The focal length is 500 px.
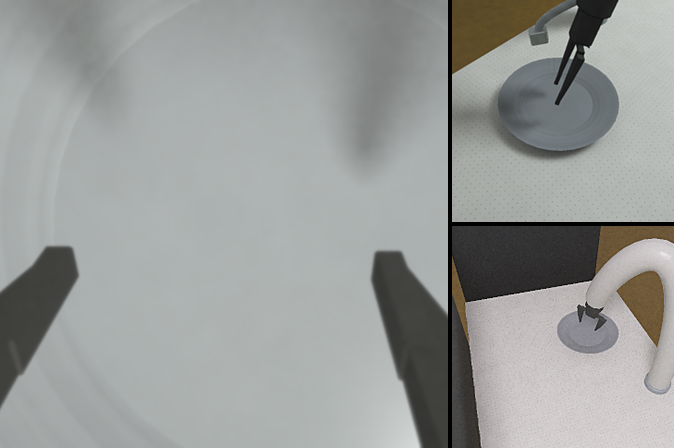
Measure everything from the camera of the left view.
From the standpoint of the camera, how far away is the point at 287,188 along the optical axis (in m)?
0.139

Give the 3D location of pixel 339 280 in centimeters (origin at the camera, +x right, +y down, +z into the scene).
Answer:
(3.2, 1.6, 13.8)

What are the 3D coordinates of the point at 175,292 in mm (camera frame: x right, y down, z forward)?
(-14, 21, 155)

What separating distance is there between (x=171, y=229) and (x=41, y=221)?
4.3 cm

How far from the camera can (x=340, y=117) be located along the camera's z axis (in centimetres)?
13.1

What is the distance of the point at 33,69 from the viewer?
151mm

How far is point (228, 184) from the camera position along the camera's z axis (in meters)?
0.144

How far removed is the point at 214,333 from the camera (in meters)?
0.154

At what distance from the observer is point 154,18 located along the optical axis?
14.2 cm

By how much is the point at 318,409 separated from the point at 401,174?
0.073m

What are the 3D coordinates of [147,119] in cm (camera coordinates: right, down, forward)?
(-2.2, -3.0, 14.8)

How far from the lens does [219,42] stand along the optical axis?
138 mm

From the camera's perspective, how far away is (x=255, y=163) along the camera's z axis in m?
0.140

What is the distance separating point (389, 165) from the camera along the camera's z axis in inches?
5.07
